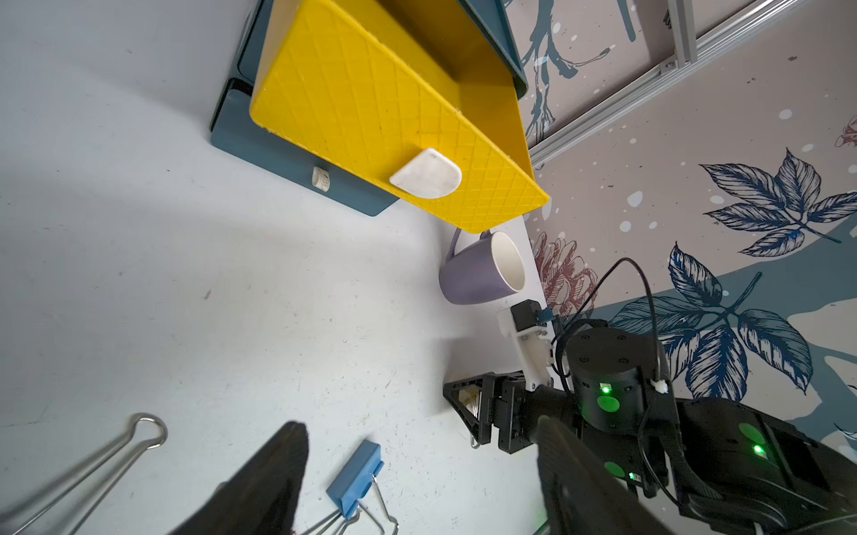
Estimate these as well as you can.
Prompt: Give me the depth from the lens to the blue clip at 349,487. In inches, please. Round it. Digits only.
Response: 10

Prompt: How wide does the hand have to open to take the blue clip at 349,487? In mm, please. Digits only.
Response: 29

